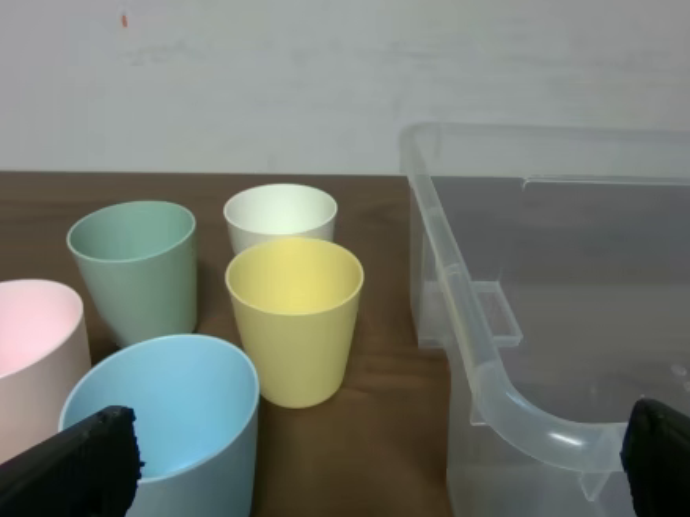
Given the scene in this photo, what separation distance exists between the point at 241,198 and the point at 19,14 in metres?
0.345

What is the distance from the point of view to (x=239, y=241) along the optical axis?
13.19 inches

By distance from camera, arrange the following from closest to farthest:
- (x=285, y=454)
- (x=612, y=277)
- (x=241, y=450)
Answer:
(x=241, y=450)
(x=285, y=454)
(x=612, y=277)

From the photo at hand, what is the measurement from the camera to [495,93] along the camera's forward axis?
21.71 inches

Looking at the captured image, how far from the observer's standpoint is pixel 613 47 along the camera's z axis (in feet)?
1.721

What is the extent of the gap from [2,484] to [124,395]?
17.9 cm

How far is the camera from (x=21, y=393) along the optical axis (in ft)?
0.755

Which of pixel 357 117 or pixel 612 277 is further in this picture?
pixel 357 117

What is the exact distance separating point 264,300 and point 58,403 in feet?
0.401

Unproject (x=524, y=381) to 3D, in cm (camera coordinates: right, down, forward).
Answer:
(11.9, 8.1, 33.3)

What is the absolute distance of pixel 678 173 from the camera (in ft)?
1.234

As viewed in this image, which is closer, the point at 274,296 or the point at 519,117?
the point at 274,296

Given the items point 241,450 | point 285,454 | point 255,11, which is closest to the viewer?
point 241,450

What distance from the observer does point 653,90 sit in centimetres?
54.8

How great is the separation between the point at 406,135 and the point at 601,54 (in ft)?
1.060

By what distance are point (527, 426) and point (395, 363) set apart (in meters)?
0.208

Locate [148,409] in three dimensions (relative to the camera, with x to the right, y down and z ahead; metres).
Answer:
(-0.093, 0.072, 0.248)

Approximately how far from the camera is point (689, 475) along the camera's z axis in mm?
67

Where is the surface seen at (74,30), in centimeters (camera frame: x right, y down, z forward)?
(-27.1, -22.9, 51.8)

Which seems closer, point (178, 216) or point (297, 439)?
point (297, 439)

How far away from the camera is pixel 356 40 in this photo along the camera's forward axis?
0.522 metres

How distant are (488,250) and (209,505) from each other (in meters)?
0.280

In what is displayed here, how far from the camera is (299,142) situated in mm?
582
